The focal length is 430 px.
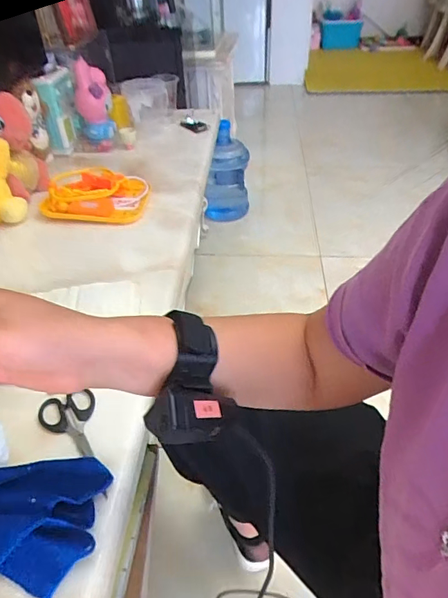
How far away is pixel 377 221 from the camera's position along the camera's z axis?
6.100 feet

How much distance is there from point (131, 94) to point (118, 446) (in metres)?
0.91

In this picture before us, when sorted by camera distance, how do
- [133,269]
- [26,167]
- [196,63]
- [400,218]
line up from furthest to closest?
[400,218] → [196,63] → [26,167] → [133,269]

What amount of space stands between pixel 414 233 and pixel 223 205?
4.517 ft

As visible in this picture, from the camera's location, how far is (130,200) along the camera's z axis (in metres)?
0.89

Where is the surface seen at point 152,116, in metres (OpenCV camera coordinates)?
(-0.190, -0.482, 1.142)

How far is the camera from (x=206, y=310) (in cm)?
140.1

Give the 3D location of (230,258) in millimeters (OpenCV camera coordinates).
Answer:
(24, -145, 1531)

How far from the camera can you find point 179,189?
96.9 centimetres

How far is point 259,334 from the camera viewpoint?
385mm

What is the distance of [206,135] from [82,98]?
12.72 inches

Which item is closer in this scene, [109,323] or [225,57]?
[109,323]

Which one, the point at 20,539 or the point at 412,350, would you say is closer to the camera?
the point at 412,350

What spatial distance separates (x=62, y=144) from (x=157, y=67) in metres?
0.46

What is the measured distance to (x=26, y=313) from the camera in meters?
0.27

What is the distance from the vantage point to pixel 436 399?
0.23 metres

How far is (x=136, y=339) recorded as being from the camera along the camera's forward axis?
29.7cm

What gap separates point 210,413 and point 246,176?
1477 millimetres

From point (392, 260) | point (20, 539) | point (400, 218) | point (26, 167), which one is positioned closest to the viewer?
point (392, 260)

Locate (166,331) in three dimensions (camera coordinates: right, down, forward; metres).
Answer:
(-0.042, 0.024, 0.315)

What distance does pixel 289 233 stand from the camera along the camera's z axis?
1827 millimetres

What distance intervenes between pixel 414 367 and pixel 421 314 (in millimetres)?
32

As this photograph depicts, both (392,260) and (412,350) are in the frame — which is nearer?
(412,350)
